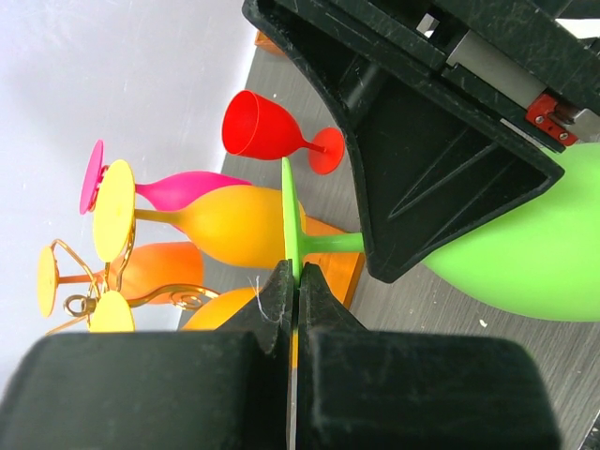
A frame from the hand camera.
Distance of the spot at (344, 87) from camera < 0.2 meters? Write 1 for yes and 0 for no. 1
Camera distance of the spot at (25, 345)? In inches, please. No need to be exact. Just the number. 27
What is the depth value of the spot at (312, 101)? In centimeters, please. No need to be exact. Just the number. 62
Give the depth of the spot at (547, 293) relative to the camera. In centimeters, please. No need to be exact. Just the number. 14
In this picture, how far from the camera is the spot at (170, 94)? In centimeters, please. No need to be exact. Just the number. 70
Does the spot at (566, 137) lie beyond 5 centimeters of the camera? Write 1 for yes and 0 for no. 1
